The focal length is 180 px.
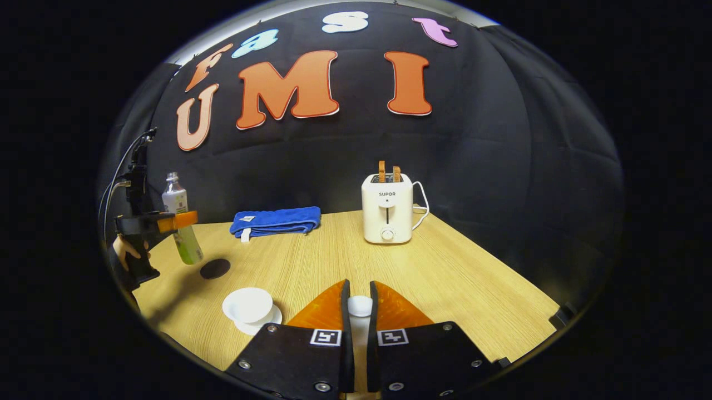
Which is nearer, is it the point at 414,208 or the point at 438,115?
the point at 438,115

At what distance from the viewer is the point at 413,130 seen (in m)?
0.58

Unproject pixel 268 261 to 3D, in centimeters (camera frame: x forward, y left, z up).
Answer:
(41.1, 23.5, -17.0)

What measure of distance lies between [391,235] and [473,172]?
0.47 meters

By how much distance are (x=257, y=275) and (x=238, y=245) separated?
22.4 cm

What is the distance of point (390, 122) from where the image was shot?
568mm

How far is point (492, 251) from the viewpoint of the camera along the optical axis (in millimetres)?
593

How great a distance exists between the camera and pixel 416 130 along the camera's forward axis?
0.58 meters

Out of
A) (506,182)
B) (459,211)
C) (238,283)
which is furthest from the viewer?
(459,211)

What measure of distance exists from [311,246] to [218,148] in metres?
0.59

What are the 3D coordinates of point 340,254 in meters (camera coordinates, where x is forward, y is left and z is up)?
(0.443, 0.042, -0.144)

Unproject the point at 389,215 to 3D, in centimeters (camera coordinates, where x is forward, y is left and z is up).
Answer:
(42.9, -8.0, -2.9)

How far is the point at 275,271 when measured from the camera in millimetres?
367

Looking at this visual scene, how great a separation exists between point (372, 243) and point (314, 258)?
16.7 centimetres

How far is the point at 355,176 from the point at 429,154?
308mm

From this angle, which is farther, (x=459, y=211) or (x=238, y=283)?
(x=459, y=211)

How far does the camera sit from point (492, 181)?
54.3cm

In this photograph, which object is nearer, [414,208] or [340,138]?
[340,138]

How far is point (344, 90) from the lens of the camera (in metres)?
0.50

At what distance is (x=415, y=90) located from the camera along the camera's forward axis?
496mm

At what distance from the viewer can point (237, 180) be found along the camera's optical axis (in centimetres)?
61.6

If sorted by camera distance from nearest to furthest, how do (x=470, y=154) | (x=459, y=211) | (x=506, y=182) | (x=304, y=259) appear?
1. (x=304, y=259)
2. (x=506, y=182)
3. (x=470, y=154)
4. (x=459, y=211)

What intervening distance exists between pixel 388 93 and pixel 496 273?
68.4 centimetres
